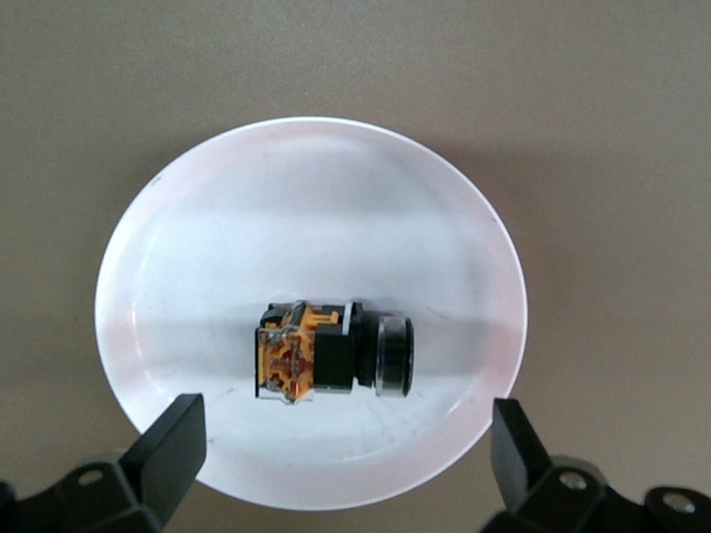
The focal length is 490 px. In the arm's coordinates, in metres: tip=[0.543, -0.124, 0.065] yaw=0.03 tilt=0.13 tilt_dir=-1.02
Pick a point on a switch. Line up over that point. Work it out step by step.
Switch: pixel (313, 350)
Spot straight below the gripper: (351, 353)
Gap right in the image: about -0.016 m
Gap up in the image: about 0.001 m
Image right, in the arm's axes = (cos(yaw), sin(yaw)) = (cos(0.03), sin(0.03)) = (1.000, 0.030)
Image up, in the arm's axes = (-sin(yaw), cos(yaw)) = (-0.030, 1.000)
Move = gap right * image right + gap up * image up = -0.016 * (1.000, 0.030) + 0.001 * (-0.030, 1.000) = (-0.016, 0.001) m
Goal = tip + move = (0.543, -0.124) + (-0.016, 0.001) = (0.527, -0.123) m
Length of the move = sqrt((-0.016)^2 + 0.001^2) = 0.016 m
Lined up already (within 0.02 m)? 0.016 < 0.02, so yes
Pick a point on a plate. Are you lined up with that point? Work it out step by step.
Plate: pixel (295, 205)
Spot straight below the gripper: (351, 353)
Gap right in the image: about -0.022 m
Gap up in the image: about 0.059 m
Image right, in the arm's axes = (cos(yaw), sin(yaw)) = (cos(0.03), sin(0.03)) = (1.000, 0.030)
Image up, in the arm's axes = (-sin(yaw), cos(yaw)) = (-0.030, 1.000)
Move = gap right * image right + gap up * image up = -0.022 * (1.000, 0.030) + 0.059 * (-0.030, 1.000) = (-0.024, 0.058) m
Goal = tip + move = (0.543, -0.124) + (-0.024, 0.058) = (0.519, -0.066) m
Length of the move = sqrt((-0.024)^2 + 0.058^2) = 0.063 m
Lined up (within 0.02 m)? 0.063 >= 0.02, so no
